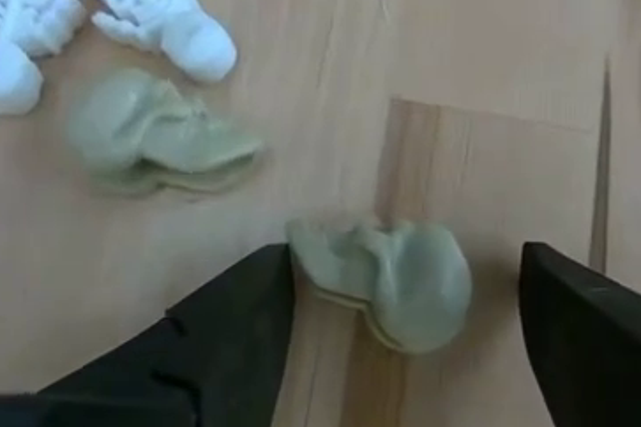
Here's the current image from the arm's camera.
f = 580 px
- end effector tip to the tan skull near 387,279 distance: 1.4 cm
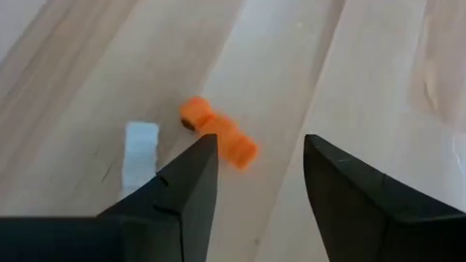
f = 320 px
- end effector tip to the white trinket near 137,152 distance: 4.4 cm
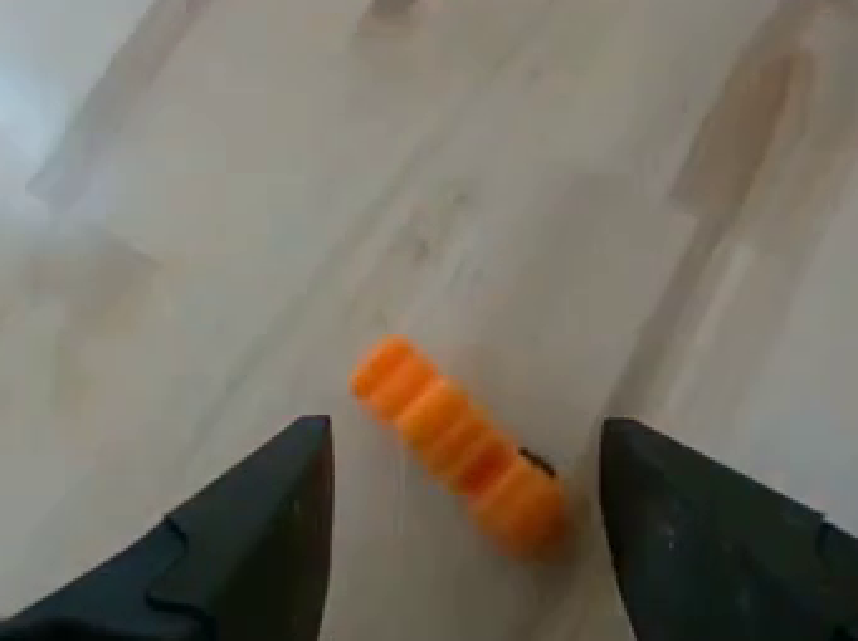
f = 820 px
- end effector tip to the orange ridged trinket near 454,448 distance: 0.4 cm
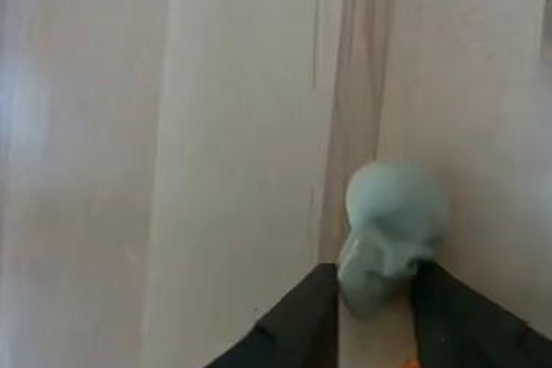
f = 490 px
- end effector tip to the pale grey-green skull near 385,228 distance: 1.6 cm
